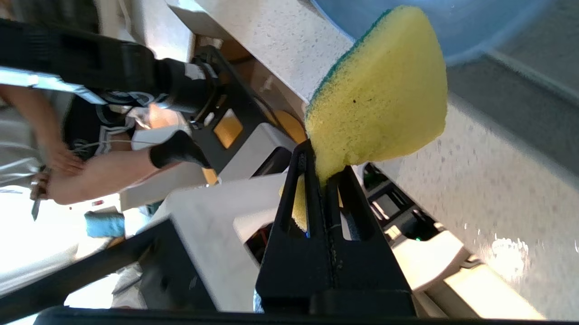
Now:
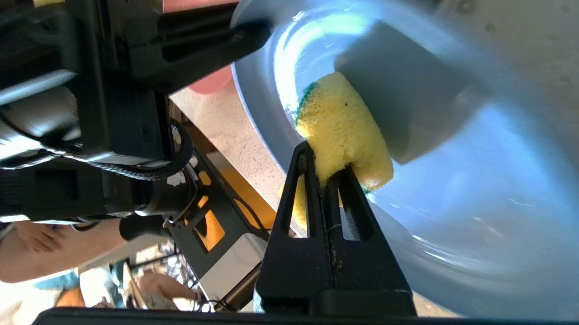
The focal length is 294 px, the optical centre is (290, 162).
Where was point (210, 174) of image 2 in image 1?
[230, 74]
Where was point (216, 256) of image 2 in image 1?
[233, 151]
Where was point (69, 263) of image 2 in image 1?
[108, 188]
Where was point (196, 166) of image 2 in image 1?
[215, 65]
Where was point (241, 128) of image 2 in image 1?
[254, 10]
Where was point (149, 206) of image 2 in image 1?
[170, 97]
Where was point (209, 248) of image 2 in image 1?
[227, 146]
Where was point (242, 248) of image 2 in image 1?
[258, 140]
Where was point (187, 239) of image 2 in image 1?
[207, 139]
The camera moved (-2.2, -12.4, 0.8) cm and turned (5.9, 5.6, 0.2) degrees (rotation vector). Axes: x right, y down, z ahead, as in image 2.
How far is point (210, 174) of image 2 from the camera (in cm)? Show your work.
Match in image 1: (230, 74)
Lens distortion: small
Corrected for the turn = (230, 74) rotated by (-5.9, -5.6, -0.2) degrees = (201, 105)
Shift in y = 105 - 174 = -69 px
Pixels from centre = 105 - 162 = -57 px
Depth = (focal length * move down - pixels from centre * move ahead) / shift = (294 * (-12.4) - (-57) * 0.8) / (-69) = (-3645.6 - (-45.6)) / (-69) = -3600 / (-69) = 52.2 cm
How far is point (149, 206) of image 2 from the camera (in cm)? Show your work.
Match in image 1: (170, 97)
Lens distortion: small
Corrected for the turn = (170, 97) rotated by (-5.9, -5.6, -0.2) degrees = (137, 126)
Shift in y = 126 - 206 = -80 px
Pixels from centre = 126 - 162 = -36 px
Depth = (focal length * move down - pixels from centre * move ahead) / shift = (294 * (-12.4) - (-36) * 0.8) / (-80) = (-3645.6 - (-28.8)) / (-80) = -3616.8 / (-80) = 45.2 cm
